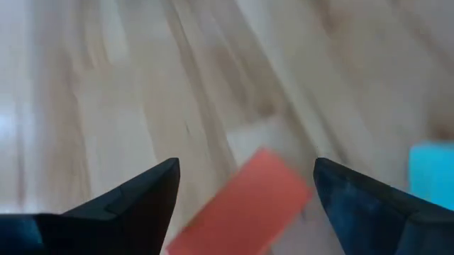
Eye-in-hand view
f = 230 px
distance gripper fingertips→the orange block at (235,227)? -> about 1 in
